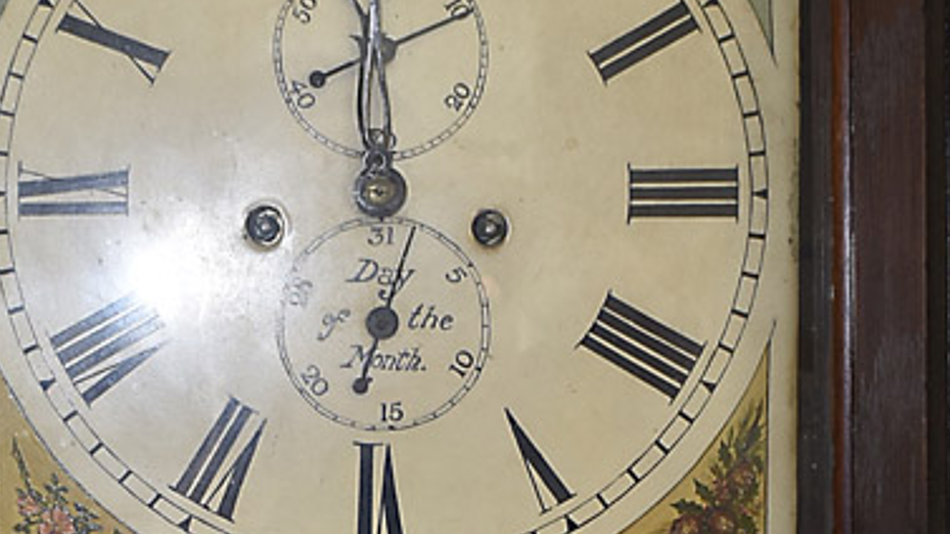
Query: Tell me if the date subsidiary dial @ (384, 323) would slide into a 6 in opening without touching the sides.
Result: Yes.
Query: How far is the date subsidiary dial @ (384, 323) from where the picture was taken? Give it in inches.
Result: 56.0 in.
